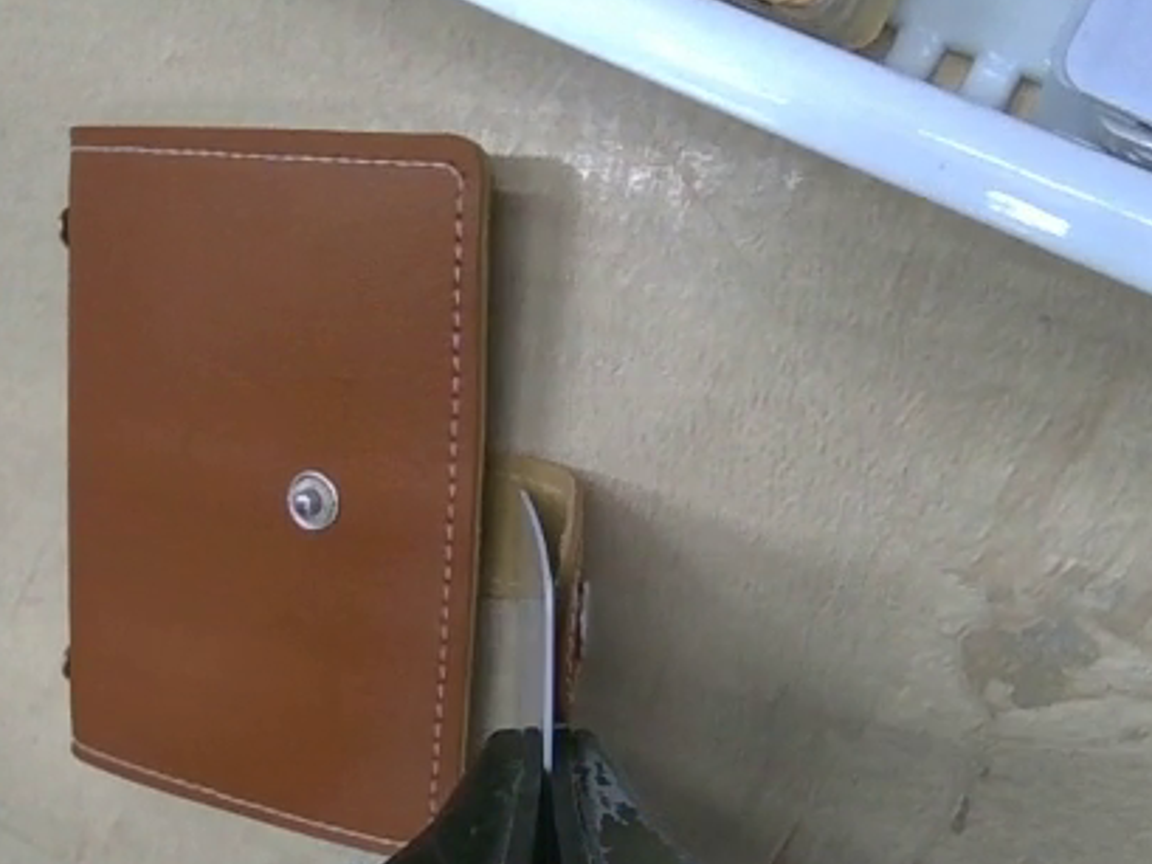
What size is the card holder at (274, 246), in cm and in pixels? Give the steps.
Actual span: about 10.3 cm
Opposite edges: (263, 817), (279, 134)
Span in the image = sqrt((279 - 263)^2 + (817 - 134)^2) = 683 px
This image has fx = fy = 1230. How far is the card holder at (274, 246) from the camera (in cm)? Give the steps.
Distance = focal length * actual span / span in the image = 1230 * 10.3 / 683 = 18.5 cm
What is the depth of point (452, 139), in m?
0.159
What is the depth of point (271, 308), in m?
0.174
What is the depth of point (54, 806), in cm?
23.6
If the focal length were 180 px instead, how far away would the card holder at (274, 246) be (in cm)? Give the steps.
Distance = focal length * actual span / span in the image = 180 * 10.3 / 683 = 2.7 cm
